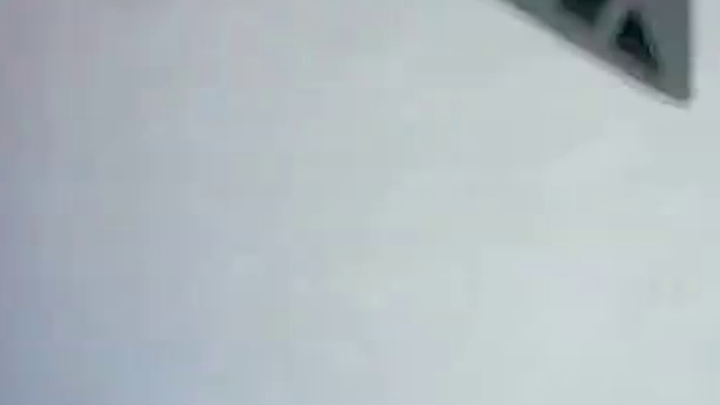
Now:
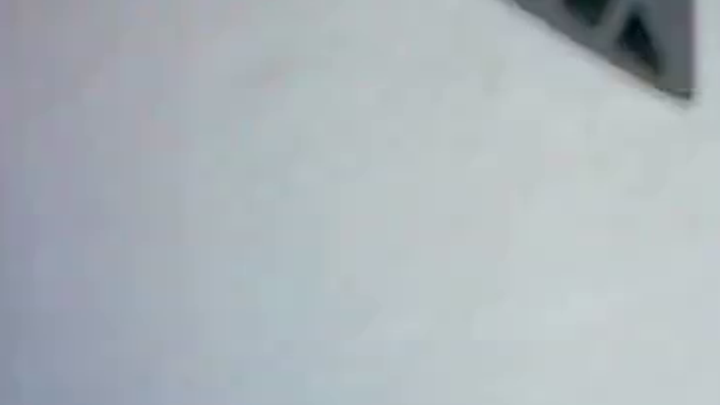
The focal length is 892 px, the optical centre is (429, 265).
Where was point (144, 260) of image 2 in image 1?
[242, 208]
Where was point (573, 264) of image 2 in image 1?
[657, 313]
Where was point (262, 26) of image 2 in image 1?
[398, 6]
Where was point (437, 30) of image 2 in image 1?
[567, 53]
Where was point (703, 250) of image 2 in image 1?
out of view
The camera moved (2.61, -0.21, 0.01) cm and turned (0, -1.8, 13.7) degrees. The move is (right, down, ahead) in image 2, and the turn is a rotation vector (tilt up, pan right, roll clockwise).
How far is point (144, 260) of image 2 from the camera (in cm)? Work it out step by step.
Match in image 1: (242, 208)
Lens distortion: small
Corrected for the turn = (242, 208) rotated by (0, 1.8, -13.7) degrees = (263, 251)
Shift in x = 263 - 144 = 119 px
Pixels from centre = 263 - 429 = -166 px
Depth = (focal length × move right - pixels from centre × move ahead) / shift = (892 × 2.61 - (-166) × 0.01) / 119 = (2328.12 - (-1.66)) / 119 = 2329.78 / 119 = 19.6 cm
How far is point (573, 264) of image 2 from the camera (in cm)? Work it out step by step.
Match in image 1: (657, 313)
Lens distortion: small
Corrected for the turn = (657, 313) rotated by (0, 1.8, -13.7) degrees = (692, 254)
Shift in x = 692 - 573 = 119 px
Pixels from centre = 692 - 429 = 263 px
Depth = (focal length × move right - pixels from centre × move ahead) / shift = (892 × 2.61 - 263 × 0.01) / 119 = (2328.12 - 2.63) / 119 = 2325.49 / 119 = 19.5 cm
